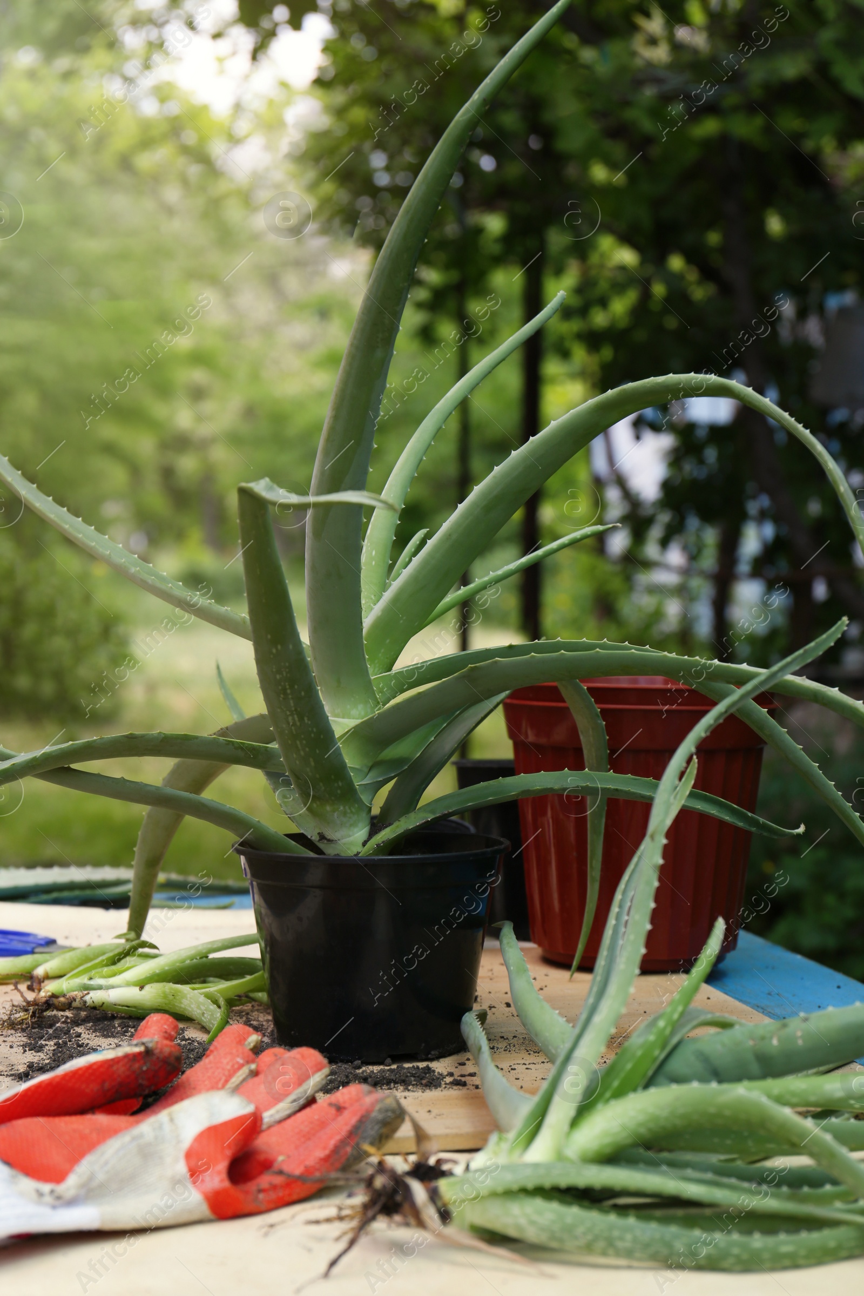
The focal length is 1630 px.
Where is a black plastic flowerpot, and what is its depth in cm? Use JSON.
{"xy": [375, 943], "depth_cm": 85.0}
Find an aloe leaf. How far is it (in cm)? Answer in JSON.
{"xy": [634, 922], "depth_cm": 71.9}
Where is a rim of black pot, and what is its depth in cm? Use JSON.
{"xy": [381, 862], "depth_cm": 83.9}
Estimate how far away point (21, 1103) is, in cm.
73.7
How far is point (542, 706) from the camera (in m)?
1.034
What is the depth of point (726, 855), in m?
1.015
